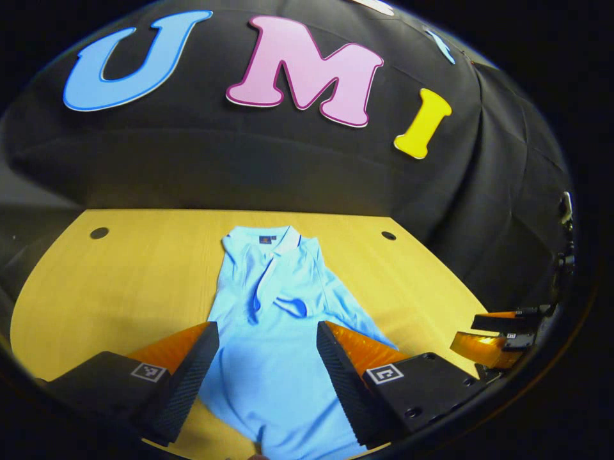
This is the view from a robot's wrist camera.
Between point (310, 122) and point (219, 211), which is at greater depth?
Answer:
point (219, 211)
I'd like to know the distance between point (355, 380) and point (293, 271). I need it in inches. Digits only.
Answer:
11.5
Compared with point (355, 380), is point (300, 365) farther from the camera? Write 1 for yes and 0 for no.
Answer:
1
Need to know if point (293, 271) is further from the camera than point (400, 171). Write 1 for yes and 0 for no.
Answer:
0
From where this photo was taken, how far away is point (250, 96) (inches)? Digits only.
Answer:
12.4
